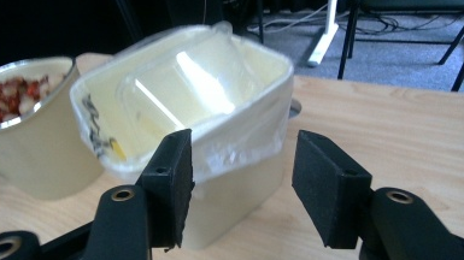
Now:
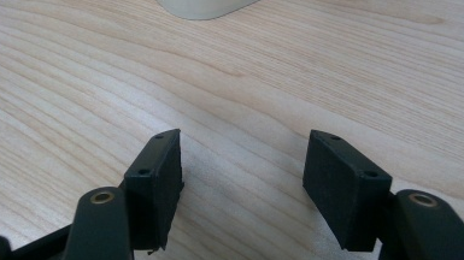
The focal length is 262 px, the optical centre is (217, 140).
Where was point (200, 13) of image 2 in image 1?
[196, 247]
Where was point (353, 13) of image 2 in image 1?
[289, 233]
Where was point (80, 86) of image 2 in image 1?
out of view
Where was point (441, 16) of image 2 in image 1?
hidden
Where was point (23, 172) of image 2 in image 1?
out of view
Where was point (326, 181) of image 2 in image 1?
on the gripper
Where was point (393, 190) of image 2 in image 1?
on the gripper
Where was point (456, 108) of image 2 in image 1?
out of view
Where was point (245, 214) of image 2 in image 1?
out of view
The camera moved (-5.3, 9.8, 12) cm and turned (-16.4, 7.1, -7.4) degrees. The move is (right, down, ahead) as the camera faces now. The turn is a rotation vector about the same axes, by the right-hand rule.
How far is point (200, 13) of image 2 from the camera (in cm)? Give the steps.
In image 1: (196, 247)
Lens distortion: small
Corrected for the turn = (196, 247) rotated by (16.4, -7.1, 7.4) degrees = (157, 163)
Disparity in y = 163 - 13 = 150 px
Pixels from centre = 163 - 140 = 23 px
Depth = (focal length * move down - pixels from centre * move ahead) / disparity = (262 * 9.8 - 23 * 12) / 150 = (2567.6 - 276) / 150 = 2291.6 / 150 = 15.3 cm
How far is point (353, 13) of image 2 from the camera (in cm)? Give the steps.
In image 1: (289, 233)
Lens distortion: small
Corrected for the turn = (289, 233) rotated by (16.4, -7.1, 7.4) degrees = (245, 159)
Disparity in y = 159 - 13 = 146 px
Pixels from centre = 159 - 140 = 19 px
Depth = (focal length * move down - pixels from centre * move ahead) / disparity = (262 * 9.8 - 19 * 12) / 146 = (2567.6 - 228) / 146 = 2339.6 / 146 = 16.0 cm
